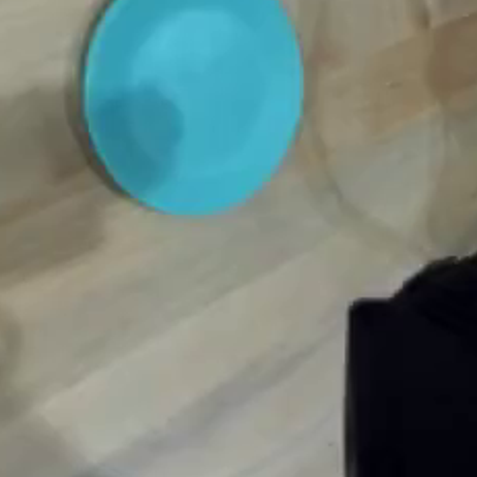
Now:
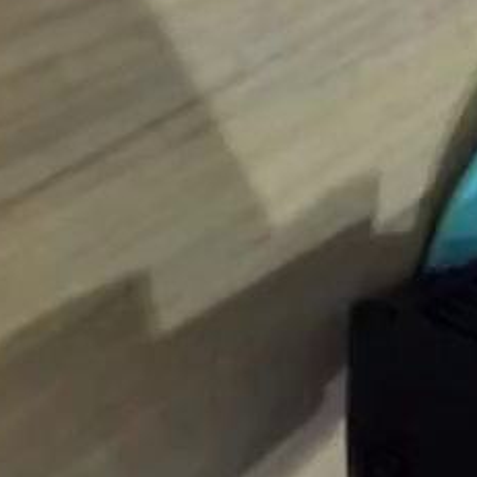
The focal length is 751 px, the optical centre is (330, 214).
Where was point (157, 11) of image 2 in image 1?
out of view
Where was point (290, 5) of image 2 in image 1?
out of view
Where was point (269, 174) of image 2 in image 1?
out of view
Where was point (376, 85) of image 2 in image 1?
out of view
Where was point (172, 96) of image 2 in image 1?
out of view
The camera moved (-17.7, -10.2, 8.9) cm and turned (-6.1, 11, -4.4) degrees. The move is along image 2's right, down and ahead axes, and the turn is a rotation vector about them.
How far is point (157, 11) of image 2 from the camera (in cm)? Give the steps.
Match in image 1: out of view, so can't triangulate
Depth by eye ≈ 10.1 cm
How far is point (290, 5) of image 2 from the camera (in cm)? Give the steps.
Match in image 1: out of view, so can't triangulate
Depth by eye ≈ 12.0 cm
